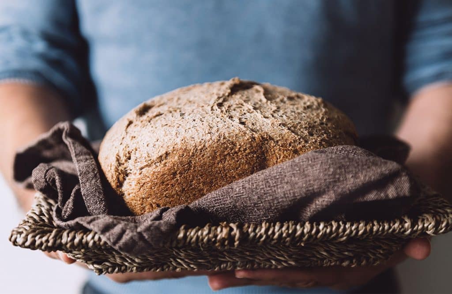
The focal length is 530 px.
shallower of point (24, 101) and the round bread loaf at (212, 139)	the round bread loaf at (212, 139)
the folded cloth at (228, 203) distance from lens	44 cm
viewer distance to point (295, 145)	47 cm
